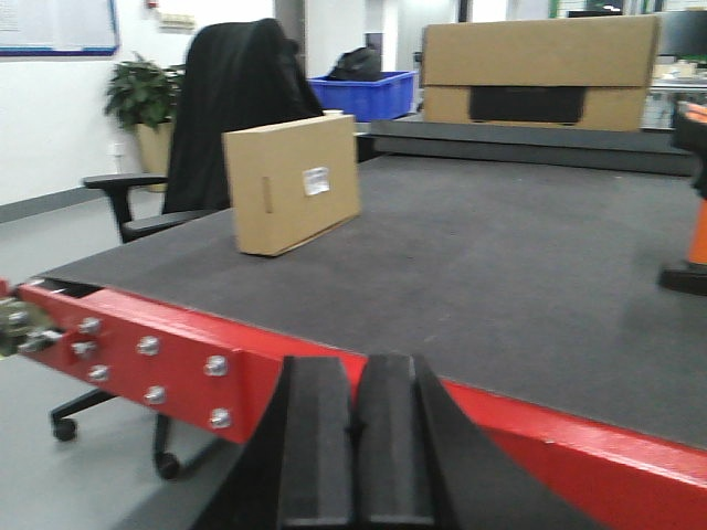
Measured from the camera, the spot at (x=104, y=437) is 60.9 in away.
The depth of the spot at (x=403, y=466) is 3.5 in.
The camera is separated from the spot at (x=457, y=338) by 18.8 in.
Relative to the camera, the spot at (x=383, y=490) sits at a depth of 3.3 in.
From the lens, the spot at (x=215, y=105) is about 51.1 in away.
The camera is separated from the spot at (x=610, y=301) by 21.5 in.
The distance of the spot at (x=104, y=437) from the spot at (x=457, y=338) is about 55.2 in.
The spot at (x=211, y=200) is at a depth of 51.0 in.
